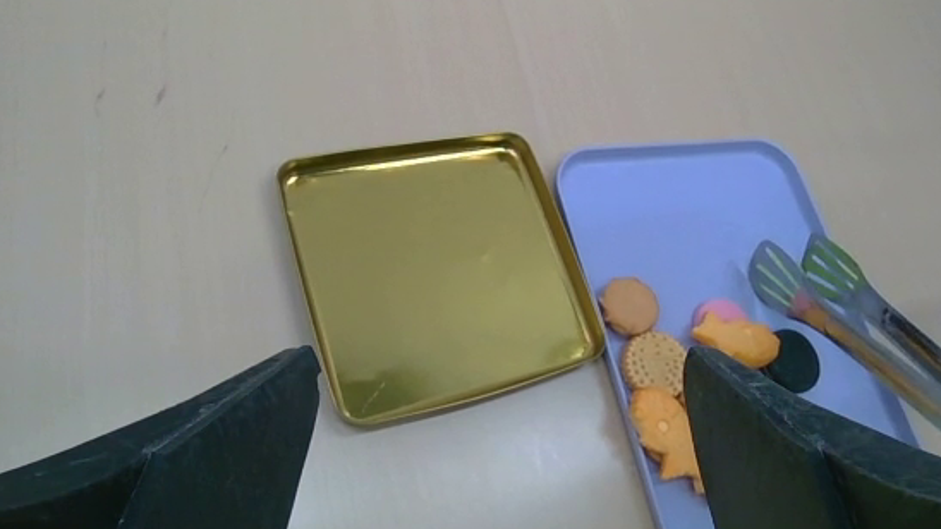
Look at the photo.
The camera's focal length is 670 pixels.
<question>To bring the purple tray located at column 665, row 215 to the gold tray located at column 447, row 292, should the robot move it toward the left or the right side of the image?</question>
<answer>left</answer>
<question>Is the gold tray located at column 447, row 292 too big across to fit between gripper fingers set to 86 mm?</question>
<answer>yes</answer>
